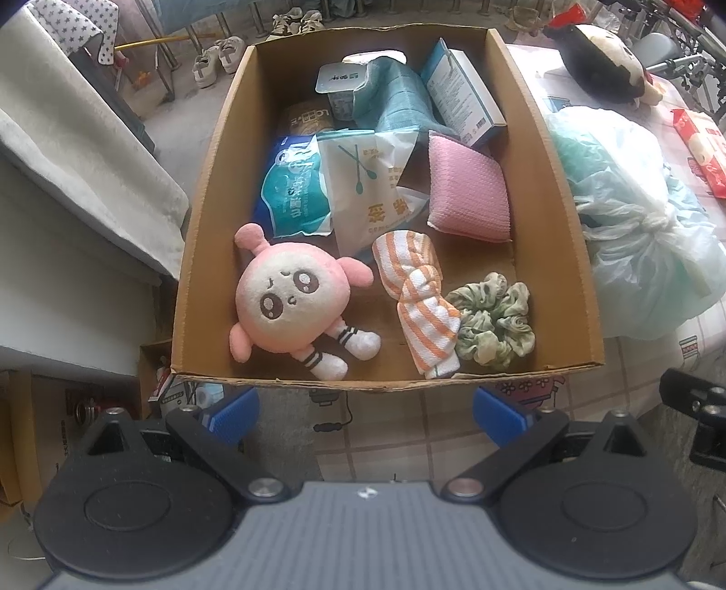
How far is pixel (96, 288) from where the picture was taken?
About 583 millimeters.
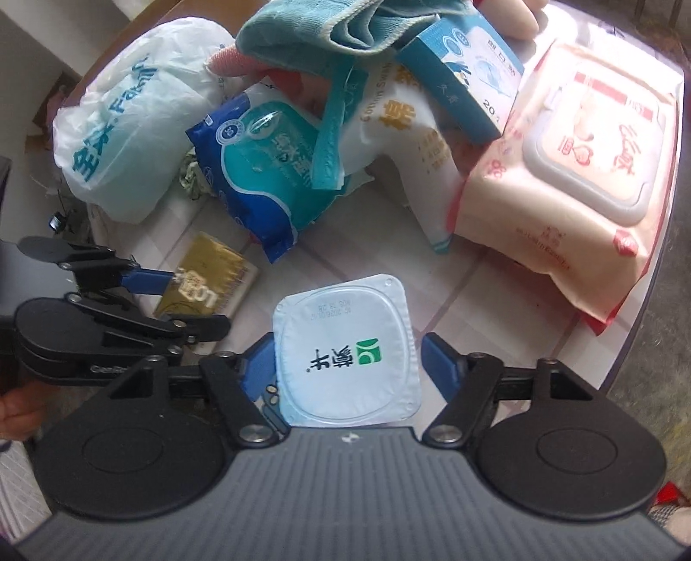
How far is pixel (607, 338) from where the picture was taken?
About 146 millimeters.
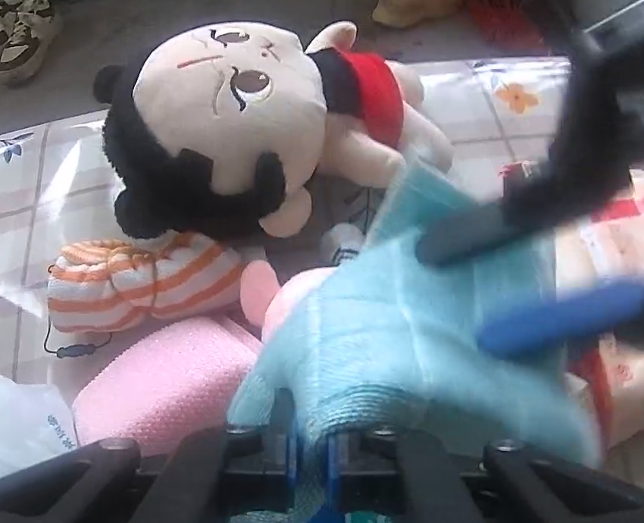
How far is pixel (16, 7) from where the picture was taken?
About 1173 millimeters.
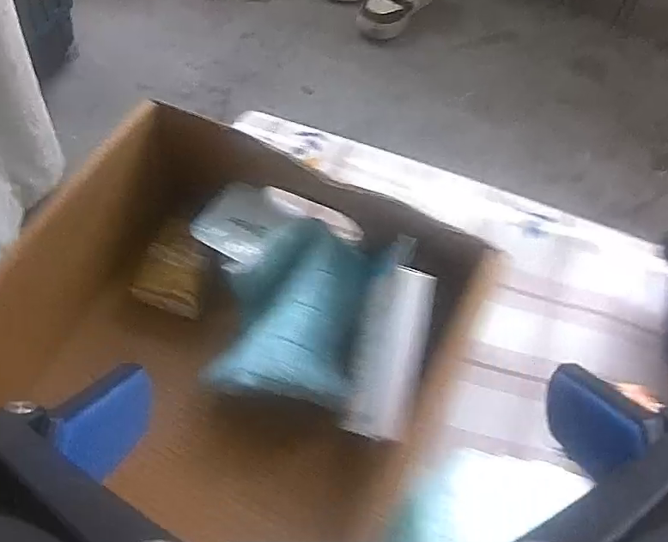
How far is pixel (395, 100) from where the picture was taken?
About 1248 millimeters.
